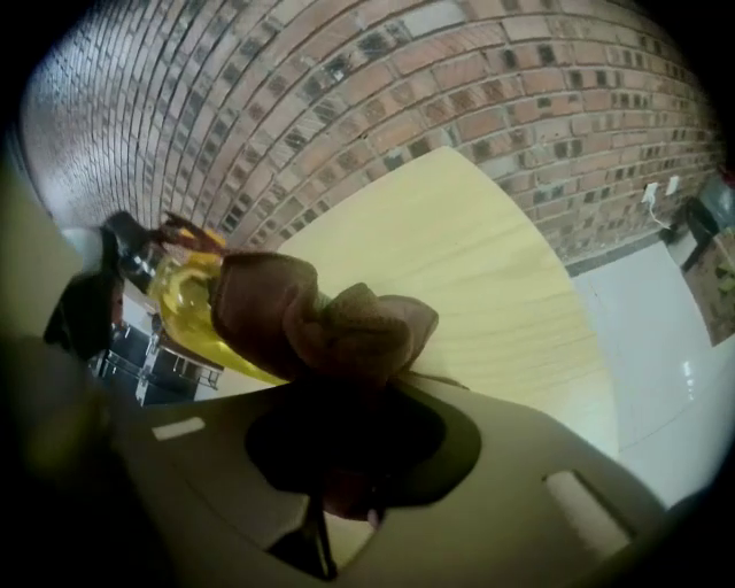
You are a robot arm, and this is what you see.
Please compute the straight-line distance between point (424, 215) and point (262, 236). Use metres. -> about 0.608 metres
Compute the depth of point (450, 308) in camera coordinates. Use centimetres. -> about 13.2 centimetres
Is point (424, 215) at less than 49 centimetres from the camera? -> yes
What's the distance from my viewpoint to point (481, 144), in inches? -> about 11.3 inches
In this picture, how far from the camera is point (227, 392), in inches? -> about 11.2 inches
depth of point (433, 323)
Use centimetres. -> about 13.4 centimetres
